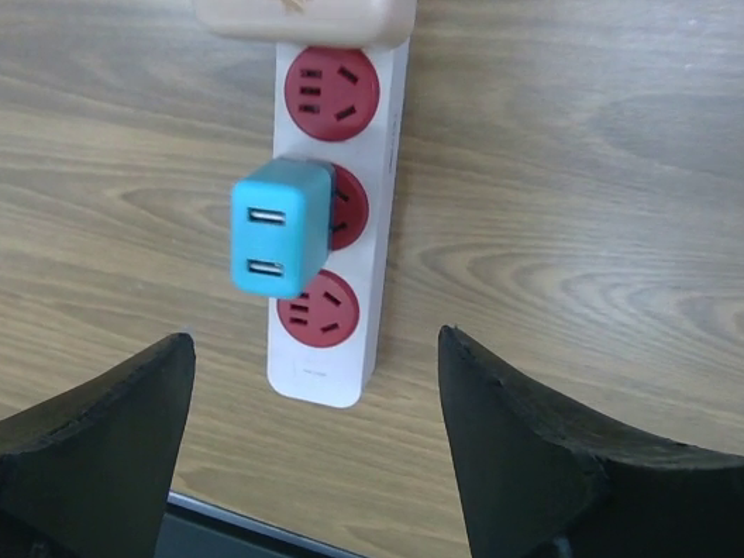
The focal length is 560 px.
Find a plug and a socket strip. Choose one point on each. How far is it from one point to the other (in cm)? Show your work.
Plug: pixel (282, 203), depth ~ 17.7 cm
Socket strip: pixel (329, 376), depth ~ 25.1 cm
Offset across the image ~ 7.0 cm
Depth offset = 25.1 - 17.7 = 7.4 cm
Straight-line distance = sqrt(offset across the image**2 + depth offset**2) = sqrt(7.0**2 + 7.4**2) = 10.2 cm
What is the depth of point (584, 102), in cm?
21.3
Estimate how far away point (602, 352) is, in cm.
24.3
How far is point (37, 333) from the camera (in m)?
0.336
